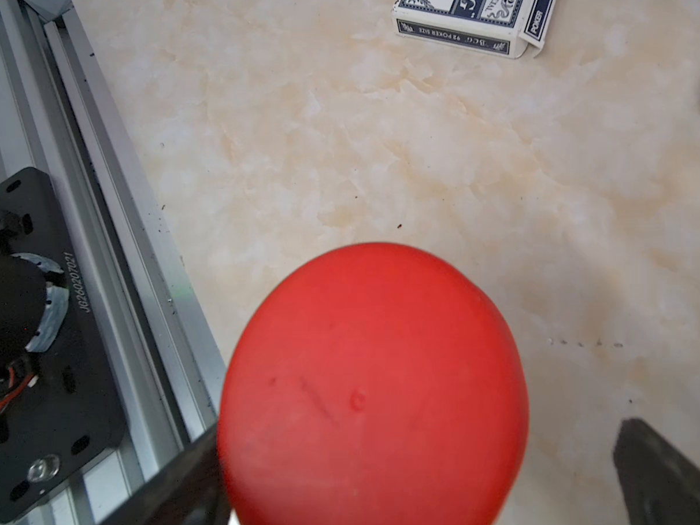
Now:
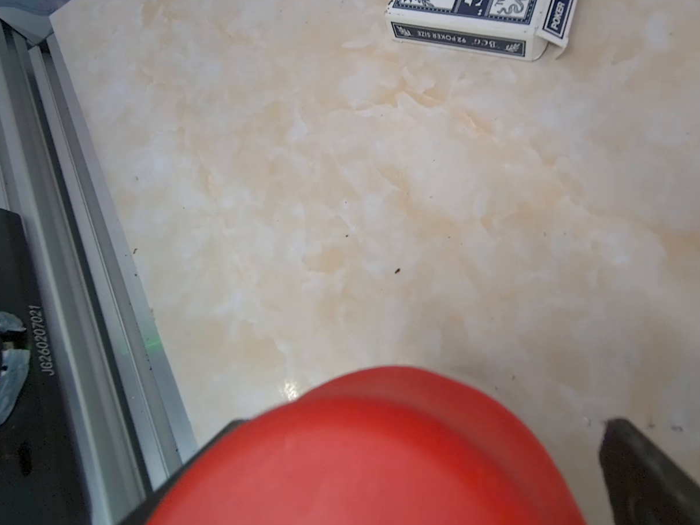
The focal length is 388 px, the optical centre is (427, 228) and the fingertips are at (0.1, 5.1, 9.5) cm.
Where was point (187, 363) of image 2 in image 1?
[215, 300]
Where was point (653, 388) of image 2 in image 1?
[601, 316]
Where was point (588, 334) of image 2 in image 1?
[553, 275]
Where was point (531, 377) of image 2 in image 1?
[508, 308]
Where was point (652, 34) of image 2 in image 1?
[612, 41]
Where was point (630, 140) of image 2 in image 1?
[591, 125]
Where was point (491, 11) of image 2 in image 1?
[482, 15]
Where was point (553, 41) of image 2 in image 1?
[532, 43]
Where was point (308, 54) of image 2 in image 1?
[321, 42]
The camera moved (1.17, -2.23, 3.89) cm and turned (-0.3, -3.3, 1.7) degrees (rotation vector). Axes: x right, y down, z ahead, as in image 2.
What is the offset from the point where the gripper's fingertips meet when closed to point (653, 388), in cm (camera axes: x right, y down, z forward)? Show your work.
Same point in image 1: (601, 316)
Lens distortion: small
Without the rotation = (601, 316) rotated by (0.3, 3.3, -1.7) degrees = (631, 311)
Disparity in y = 311 - 388 = -77 px
Pixels from centre = 311 - 228 = 83 px
Depth = (focal length * move down - pixels from centre * move ahead) / disparity = (388 * (-2.23) - 83 * 3.89) / (-77) = (-865.24 - 322.87) / (-77) = -1188.11 / (-77) = 15.4 cm
Right of the camera ≈ 8.9 cm
Down from the camera ≈ 6.0 cm
From the fingertips = (right, down, depth) - fingertips = (8.9, 6.0, 15.4) - (0.1, 5.1, 9.5) = (8.8, 0.9, 5.9) cm
Between the fingers? no
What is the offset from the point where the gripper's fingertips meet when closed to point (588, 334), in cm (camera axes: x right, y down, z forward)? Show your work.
Same point in image 1: (553, 275)
Lens distortion: small
Without the rotation = (553, 275) rotated by (0.3, 3.3, -1.7) degrees = (579, 270)
Disparity in y = 270 - 334 = -64 px
Pixels from centre = 270 - 228 = 42 px
Depth = (focal length * move down - pixels from centre * move ahead) / disparity = (388 * (-2.23) - 42 * 3.89) / (-64) = (-865.24 - 163.38) / (-64) = -1028.62 / (-64) = 16.1 cm
Right of the camera ≈ 6.7 cm
Down from the camera ≈ 4.1 cm
From the fingertips = (right, down, depth) - fingertips = (6.7, 4.1, 16.1) - (0.1, 5.1, 9.5) = (6.6, -1.0, 6.6) cm
Between the fingers? no
